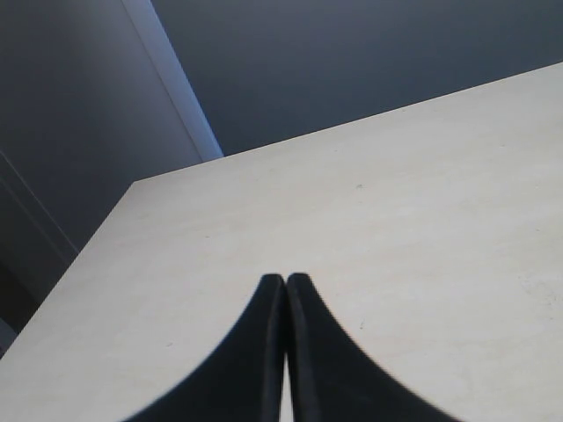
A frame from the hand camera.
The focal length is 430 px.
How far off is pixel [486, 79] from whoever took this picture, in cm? Looks like 93.2 centimeters.
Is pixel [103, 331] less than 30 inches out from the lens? yes
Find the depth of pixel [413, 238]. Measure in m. About 0.411 meters from the camera.
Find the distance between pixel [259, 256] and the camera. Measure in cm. Around 47.3 centimeters.
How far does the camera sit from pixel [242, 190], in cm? Pixel [242, 190] sits about 61.9 centimeters away.
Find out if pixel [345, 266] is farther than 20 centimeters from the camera yes
